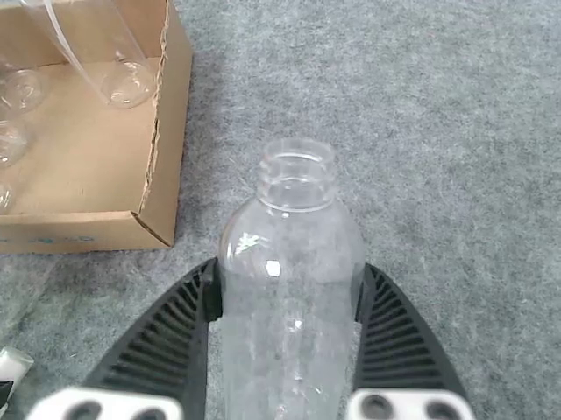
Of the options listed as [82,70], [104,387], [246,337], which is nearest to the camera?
[104,387]

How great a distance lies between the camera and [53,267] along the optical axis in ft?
0.828

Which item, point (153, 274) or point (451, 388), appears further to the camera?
point (153, 274)

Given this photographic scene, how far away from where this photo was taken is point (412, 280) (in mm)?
231

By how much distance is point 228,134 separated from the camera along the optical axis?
0.942ft

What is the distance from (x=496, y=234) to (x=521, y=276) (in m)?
0.027

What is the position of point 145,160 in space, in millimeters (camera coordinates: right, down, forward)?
(-102, -36, 284)

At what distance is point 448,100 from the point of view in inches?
11.26

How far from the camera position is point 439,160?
26.5 cm

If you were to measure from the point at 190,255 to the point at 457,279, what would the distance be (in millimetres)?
161

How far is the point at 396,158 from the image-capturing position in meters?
0.268

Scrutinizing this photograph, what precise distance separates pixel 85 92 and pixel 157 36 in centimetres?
7.9

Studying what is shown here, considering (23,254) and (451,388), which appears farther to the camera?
(23,254)

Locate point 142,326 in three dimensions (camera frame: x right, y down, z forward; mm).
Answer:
(-35, 28, 96)

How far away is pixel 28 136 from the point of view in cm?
30.1

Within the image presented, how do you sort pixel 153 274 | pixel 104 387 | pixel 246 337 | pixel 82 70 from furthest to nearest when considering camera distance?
pixel 82 70, pixel 153 274, pixel 246 337, pixel 104 387

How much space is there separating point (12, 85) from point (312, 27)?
0.796 ft

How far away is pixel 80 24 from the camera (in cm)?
26.5

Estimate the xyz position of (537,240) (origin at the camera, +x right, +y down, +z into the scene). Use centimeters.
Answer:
(14.9, 1.8, 23.7)

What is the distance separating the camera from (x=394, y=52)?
31.1cm

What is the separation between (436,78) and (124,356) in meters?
0.287

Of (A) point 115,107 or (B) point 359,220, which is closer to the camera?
(B) point 359,220
